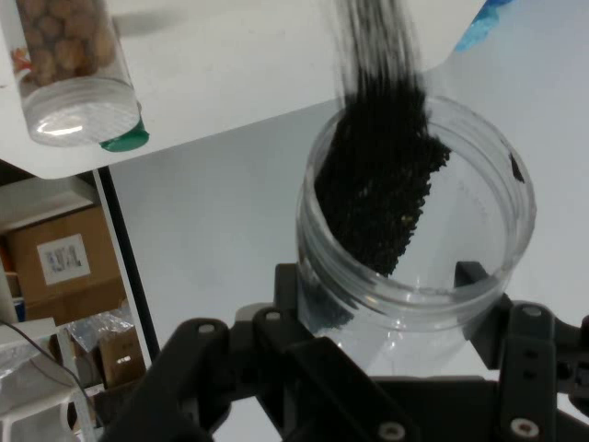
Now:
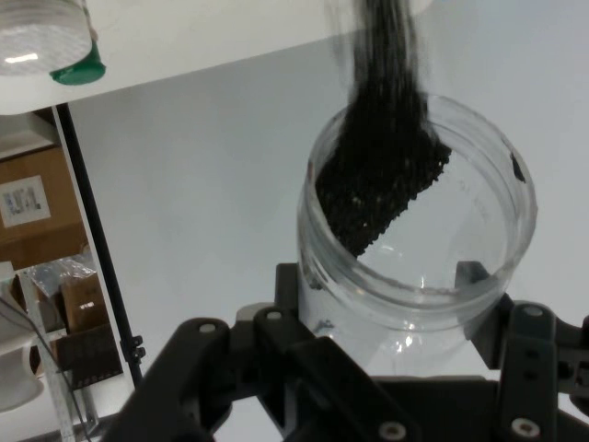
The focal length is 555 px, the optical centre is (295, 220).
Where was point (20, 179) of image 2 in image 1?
[62, 238]
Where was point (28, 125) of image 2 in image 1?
[70, 187]
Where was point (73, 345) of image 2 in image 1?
[110, 400]
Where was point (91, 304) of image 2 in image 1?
[128, 358]
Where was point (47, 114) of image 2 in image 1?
[88, 176]
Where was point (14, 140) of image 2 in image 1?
[57, 201]
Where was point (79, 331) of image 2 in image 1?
[116, 385]
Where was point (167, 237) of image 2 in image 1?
[202, 289]
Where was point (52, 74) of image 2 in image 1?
[102, 143]
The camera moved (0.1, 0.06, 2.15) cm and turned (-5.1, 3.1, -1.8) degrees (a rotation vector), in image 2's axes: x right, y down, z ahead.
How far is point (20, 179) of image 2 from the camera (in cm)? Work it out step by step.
Same point in image 1: (62, 238)
Lens distortion: small
Corrected for the turn = (62, 238) rotated by (5.1, -3.1, 1.8) degrees = (26, 180)
Disparity in x = 26 - 20 = 6 px, too small to triangulate
Estimated depth ≈ 126.4 cm
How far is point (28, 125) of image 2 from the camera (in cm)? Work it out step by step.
Same point in image 1: (70, 187)
Lens distortion: small
Corrected for the turn = (70, 187) rotated by (5.1, -3.1, 1.8) degrees = (34, 128)
Disparity in x = 34 - 28 = 6 px, too small to triangulate
Estimated depth ≈ 113.3 cm
